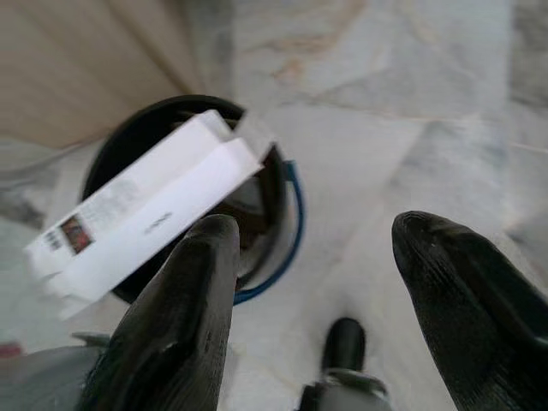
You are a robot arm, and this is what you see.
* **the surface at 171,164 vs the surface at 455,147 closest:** The surface at 171,164
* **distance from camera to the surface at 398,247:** 0.095 m
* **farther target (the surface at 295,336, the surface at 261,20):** The surface at 261,20
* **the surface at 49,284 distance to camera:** 0.436 m
